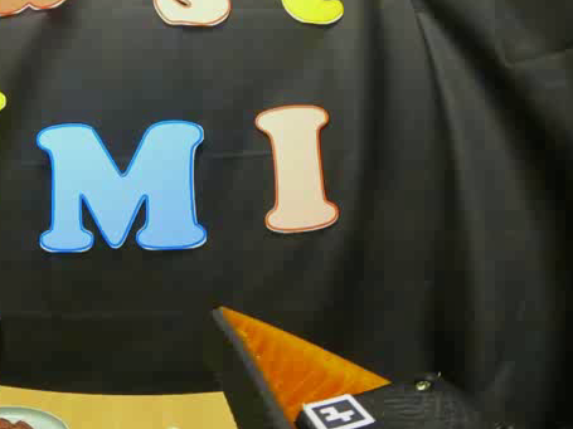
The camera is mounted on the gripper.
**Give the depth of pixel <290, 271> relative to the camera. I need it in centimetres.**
89.8

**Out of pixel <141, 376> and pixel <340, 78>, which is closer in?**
pixel <141, 376>

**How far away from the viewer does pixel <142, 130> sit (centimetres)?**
77.3

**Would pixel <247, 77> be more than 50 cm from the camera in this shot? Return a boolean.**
True

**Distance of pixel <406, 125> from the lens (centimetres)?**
95.9

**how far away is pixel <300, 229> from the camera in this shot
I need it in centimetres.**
90.0

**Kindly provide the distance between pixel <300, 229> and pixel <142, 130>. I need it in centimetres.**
41.9

